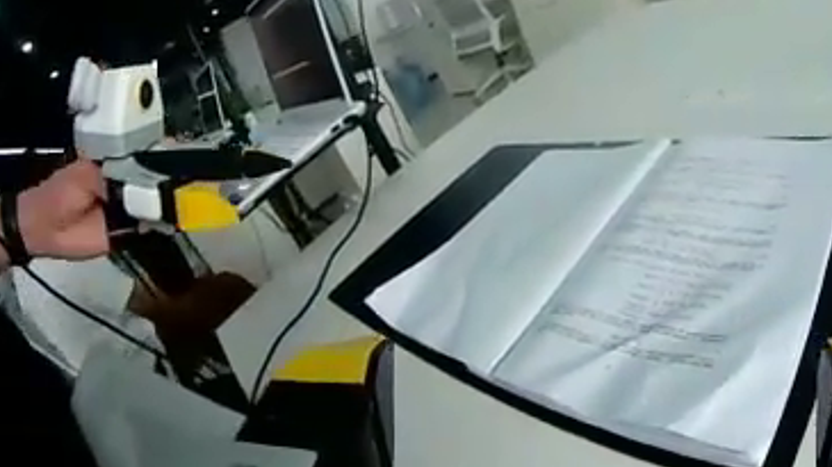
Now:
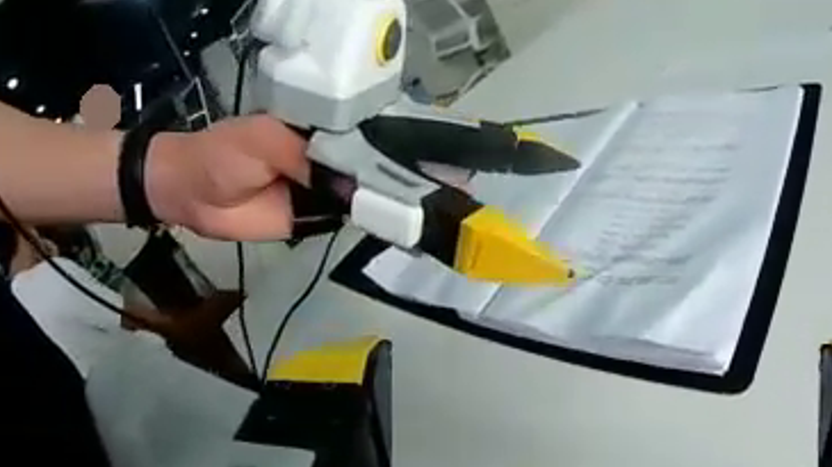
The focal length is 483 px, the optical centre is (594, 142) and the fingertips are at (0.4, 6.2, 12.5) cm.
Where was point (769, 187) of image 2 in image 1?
[814, 261]
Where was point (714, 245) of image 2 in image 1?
[753, 327]
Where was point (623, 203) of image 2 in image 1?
[653, 261]
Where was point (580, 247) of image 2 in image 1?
[604, 309]
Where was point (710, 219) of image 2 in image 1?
[749, 293]
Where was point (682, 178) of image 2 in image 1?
[719, 238]
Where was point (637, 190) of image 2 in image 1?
[669, 246]
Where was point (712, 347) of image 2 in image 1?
[747, 446]
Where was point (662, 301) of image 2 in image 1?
[695, 387]
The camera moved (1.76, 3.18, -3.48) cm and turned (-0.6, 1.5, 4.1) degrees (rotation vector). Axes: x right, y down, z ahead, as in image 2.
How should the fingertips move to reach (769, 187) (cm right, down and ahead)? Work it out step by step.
In image 1: (814, 261)
Lens distortion: too large to triangulate
Depth by eye ~ 32.8 cm
Right of the camera ~ 12.5 cm
Down from the camera ~ 3.2 cm
Offset = (right, down, depth) - fingertips = (12.5, 3.2, 32.8) - (0.4, 6.2, 12.5) = (12.1, -3.0, 20.3) cm
Is that point where the fingertips would close? no
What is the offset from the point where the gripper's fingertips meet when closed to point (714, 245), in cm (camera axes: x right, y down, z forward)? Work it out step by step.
In image 1: (753, 327)
Lens distortion: too large to triangulate
Depth by eye ~ 29.9 cm
Right of the camera ~ 7.7 cm
Down from the camera ~ 6.6 cm
Offset = (right, down, depth) - fingertips = (7.7, 6.6, 29.9) - (0.4, 6.2, 12.5) = (7.3, 0.4, 17.4) cm
Is that point where the fingertips would close? no
